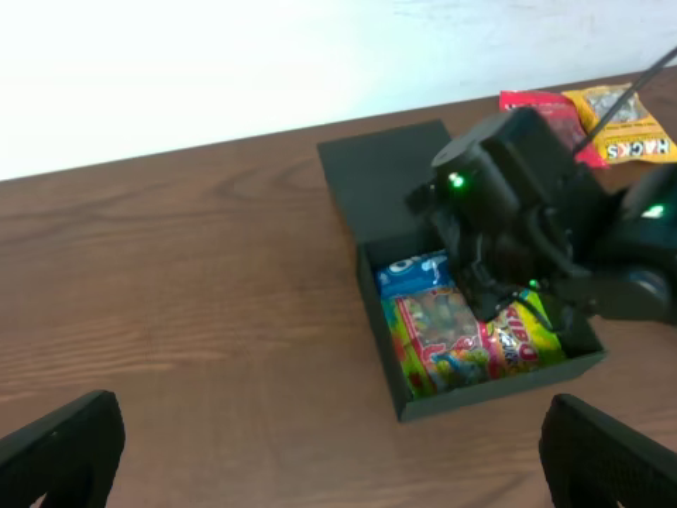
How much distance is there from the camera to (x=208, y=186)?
663mm

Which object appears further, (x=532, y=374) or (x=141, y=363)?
(x=141, y=363)

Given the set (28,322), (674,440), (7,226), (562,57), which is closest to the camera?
(674,440)

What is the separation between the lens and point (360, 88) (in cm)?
71.0

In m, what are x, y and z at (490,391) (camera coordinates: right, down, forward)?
(0.149, 0.136, 0.454)

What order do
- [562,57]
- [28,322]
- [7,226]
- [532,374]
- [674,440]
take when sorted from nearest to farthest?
[532,374] → [674,440] → [28,322] → [7,226] → [562,57]

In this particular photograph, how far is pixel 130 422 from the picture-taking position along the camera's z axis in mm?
487

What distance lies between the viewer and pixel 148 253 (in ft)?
1.98

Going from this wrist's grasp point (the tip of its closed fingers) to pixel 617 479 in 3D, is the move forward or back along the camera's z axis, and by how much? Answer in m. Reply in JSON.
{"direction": "back", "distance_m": 0.023}

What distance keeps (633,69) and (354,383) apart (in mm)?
717

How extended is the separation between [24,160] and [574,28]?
0.87m

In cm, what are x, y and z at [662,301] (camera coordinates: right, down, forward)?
(15.0, 2.2, 21.5)

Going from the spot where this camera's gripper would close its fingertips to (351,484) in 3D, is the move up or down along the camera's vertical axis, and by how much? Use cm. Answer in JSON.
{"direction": "down", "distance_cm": 19.4}

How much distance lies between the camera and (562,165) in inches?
10.56

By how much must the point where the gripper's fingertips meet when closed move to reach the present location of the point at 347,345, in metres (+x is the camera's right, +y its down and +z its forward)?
(0.013, 0.071, 0.432)

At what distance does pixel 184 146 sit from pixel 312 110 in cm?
21.3

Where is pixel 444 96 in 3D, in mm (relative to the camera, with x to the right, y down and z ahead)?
(174, -257, 751)

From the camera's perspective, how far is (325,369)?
1.683ft

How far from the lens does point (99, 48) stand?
0.59 meters

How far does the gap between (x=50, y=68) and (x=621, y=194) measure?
2.225 feet

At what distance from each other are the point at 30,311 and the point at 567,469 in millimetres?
642

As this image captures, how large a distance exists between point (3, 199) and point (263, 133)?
40.0cm

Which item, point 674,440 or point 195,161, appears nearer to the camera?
point 674,440

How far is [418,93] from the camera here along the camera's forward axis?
2.418 ft

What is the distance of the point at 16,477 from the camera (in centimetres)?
6.4

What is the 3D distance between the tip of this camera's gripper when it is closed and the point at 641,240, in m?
0.20

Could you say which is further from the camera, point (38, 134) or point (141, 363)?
point (38, 134)
